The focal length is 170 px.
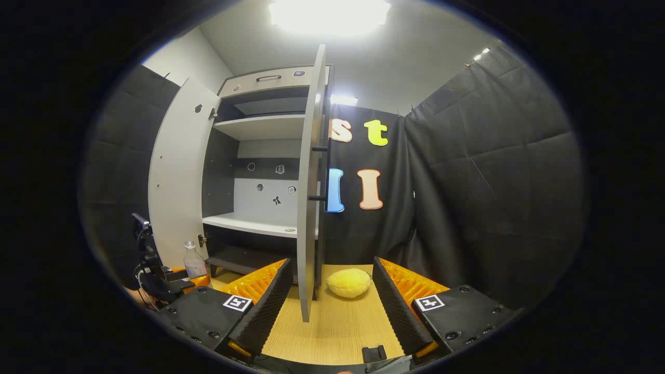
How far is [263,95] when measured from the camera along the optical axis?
0.577 m

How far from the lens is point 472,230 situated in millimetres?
564

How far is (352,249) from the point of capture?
1070 mm

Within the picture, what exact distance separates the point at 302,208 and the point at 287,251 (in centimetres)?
65.7

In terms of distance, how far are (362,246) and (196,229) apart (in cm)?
100.3

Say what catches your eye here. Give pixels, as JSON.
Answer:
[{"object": "dark bar handle", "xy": [326, 174]}, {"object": "bottle", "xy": [195, 262]}]

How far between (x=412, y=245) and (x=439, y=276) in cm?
35.2

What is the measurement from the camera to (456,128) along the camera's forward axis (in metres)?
0.642

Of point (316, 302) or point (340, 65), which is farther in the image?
point (340, 65)

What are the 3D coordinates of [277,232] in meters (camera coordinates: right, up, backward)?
(-0.202, -0.173, -0.559)

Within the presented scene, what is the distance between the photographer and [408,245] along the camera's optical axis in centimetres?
104.7

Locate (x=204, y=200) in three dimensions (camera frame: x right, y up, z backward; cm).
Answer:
(-57.8, -4.8, -58.0)

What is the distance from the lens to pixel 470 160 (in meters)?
0.577

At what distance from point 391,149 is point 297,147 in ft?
2.335

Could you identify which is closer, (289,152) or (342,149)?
(289,152)

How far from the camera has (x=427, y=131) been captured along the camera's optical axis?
903mm

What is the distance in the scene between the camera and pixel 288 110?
0.737 m

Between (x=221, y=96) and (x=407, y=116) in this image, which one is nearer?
(x=221, y=96)
